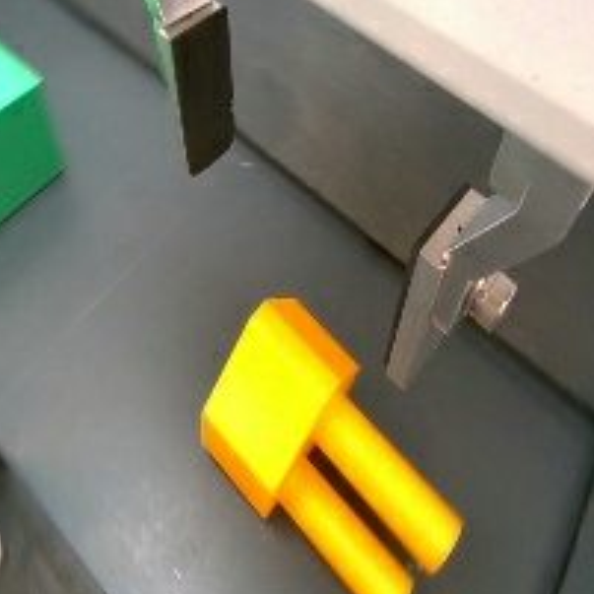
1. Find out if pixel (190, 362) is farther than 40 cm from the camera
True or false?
false
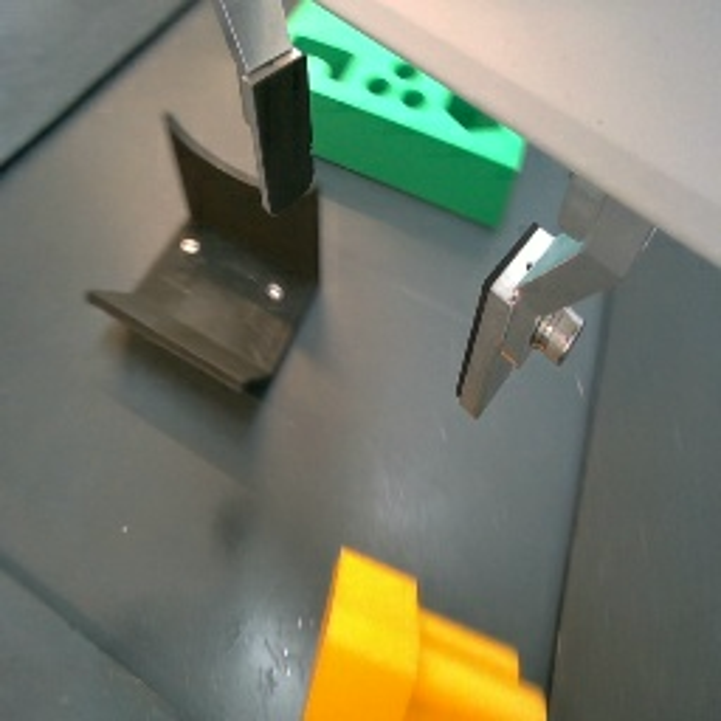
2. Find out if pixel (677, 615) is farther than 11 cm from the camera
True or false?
true
